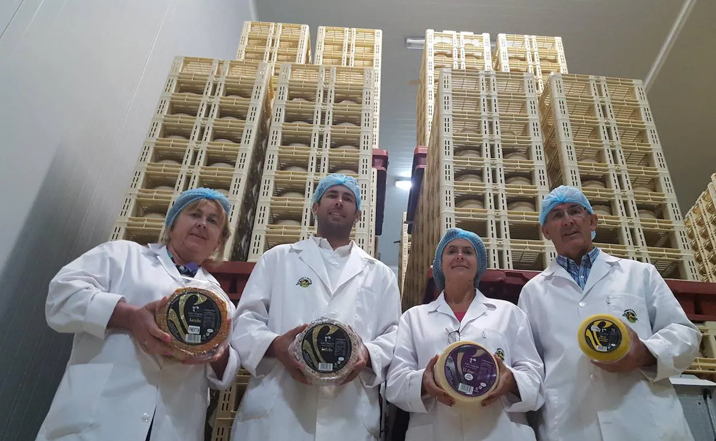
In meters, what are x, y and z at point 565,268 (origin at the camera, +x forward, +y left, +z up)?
(3.42, -1.39, -0.32)

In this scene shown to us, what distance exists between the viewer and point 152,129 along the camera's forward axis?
4.75m

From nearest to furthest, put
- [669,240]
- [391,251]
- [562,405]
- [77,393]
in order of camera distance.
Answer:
[77,393] < [562,405] < [669,240] < [391,251]

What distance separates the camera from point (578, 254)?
3467 mm

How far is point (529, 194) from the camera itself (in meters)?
4.44

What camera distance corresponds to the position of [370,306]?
3191 millimetres

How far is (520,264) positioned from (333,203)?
1.93 metres

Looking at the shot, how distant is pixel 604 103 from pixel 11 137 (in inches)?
208

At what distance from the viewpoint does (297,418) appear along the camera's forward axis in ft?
8.86

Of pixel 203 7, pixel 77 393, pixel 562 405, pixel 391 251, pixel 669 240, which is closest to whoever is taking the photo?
pixel 77 393

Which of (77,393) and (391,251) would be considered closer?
(77,393)

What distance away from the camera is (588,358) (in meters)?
2.92

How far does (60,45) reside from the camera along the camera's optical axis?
422 cm

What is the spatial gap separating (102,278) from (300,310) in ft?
3.70

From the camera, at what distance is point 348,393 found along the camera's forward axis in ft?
9.14

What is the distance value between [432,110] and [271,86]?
7.23 ft

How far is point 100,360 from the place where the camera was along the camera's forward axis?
8.51 feet

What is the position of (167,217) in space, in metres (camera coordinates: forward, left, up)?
(3.46, 1.30, 0.02)

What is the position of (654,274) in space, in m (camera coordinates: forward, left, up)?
(3.27, -1.91, -0.35)

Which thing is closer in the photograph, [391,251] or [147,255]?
[147,255]

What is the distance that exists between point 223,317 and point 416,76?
33.6 ft

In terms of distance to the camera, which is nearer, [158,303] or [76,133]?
[158,303]

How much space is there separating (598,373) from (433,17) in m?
9.16
